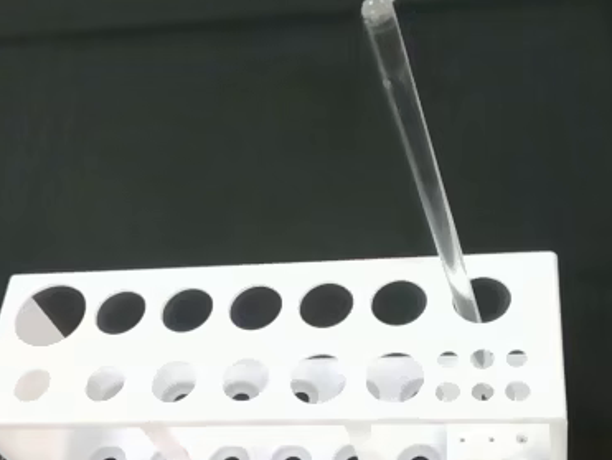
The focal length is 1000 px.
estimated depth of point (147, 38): 64.5 cm
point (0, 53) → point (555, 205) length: 37.4 cm
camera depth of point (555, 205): 50.5 cm
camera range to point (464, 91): 56.3 cm
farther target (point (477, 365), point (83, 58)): Point (83, 58)
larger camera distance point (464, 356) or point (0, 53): Point (0, 53)
